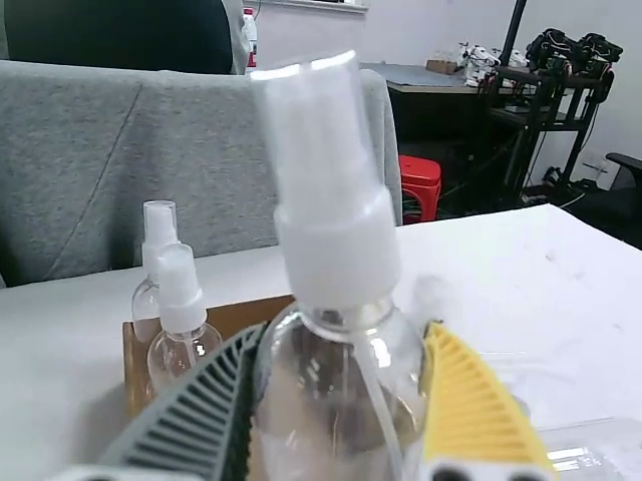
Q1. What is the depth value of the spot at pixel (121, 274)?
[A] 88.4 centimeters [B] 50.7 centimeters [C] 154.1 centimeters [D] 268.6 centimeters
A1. [B] 50.7 centimeters

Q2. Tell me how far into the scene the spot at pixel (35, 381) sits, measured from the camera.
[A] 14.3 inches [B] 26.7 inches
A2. [A] 14.3 inches

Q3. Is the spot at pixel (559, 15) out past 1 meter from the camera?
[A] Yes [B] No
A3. [A] Yes

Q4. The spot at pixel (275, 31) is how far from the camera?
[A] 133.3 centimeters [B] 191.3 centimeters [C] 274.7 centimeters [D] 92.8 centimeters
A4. [C] 274.7 centimeters

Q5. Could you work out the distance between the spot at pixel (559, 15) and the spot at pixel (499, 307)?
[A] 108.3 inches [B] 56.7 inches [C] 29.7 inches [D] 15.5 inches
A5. [A] 108.3 inches

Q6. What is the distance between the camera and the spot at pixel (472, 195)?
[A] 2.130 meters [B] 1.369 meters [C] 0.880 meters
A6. [A] 2.130 meters

